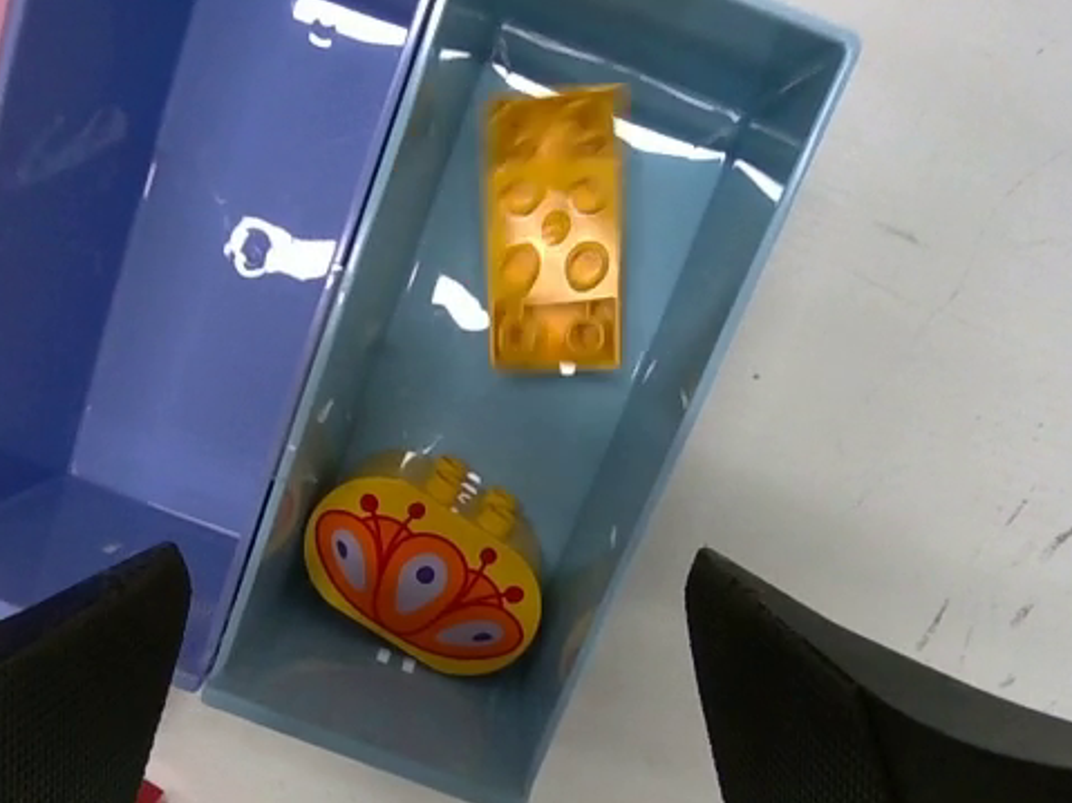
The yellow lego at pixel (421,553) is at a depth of 22 cm.
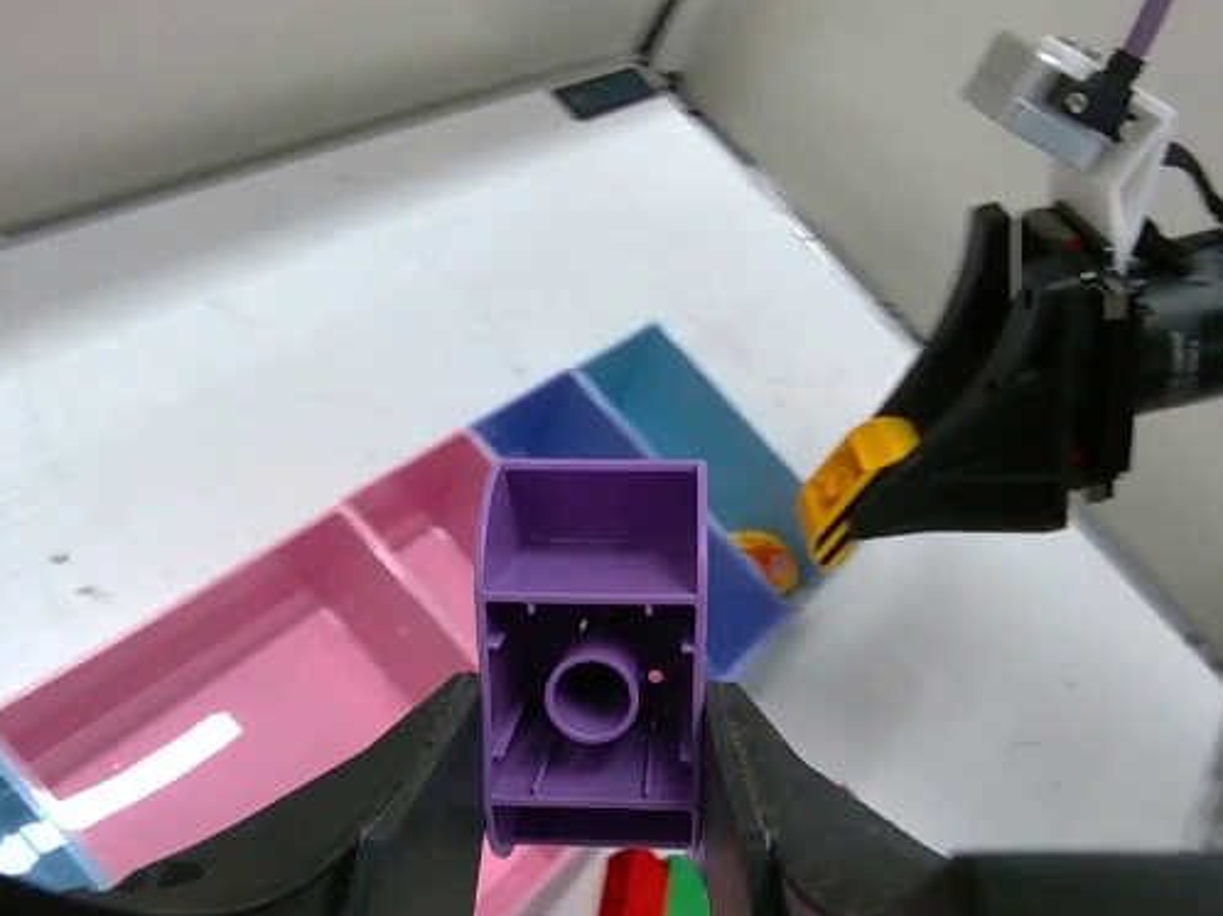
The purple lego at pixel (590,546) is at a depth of 15 cm.
